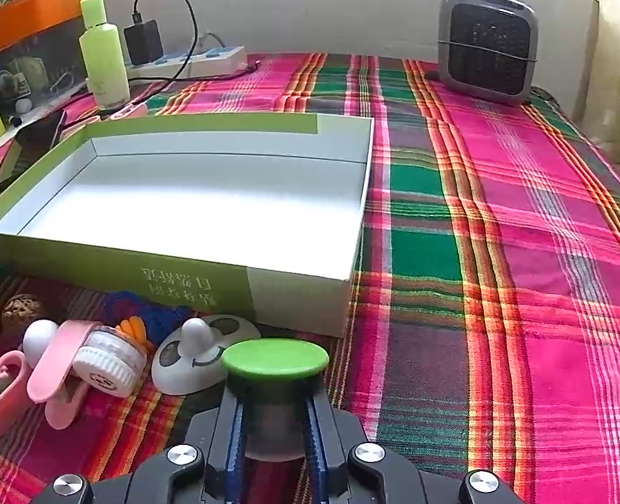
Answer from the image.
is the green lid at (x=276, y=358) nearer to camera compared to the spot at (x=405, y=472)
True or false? False.
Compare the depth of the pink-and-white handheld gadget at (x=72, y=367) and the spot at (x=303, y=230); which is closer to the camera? The pink-and-white handheld gadget at (x=72, y=367).
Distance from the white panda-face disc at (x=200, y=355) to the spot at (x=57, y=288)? 12.0 centimeters.
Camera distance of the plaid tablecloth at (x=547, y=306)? 16.5 centimeters.
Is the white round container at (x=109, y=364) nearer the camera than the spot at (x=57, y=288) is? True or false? True.
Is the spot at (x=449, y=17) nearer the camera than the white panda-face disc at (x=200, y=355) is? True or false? False.
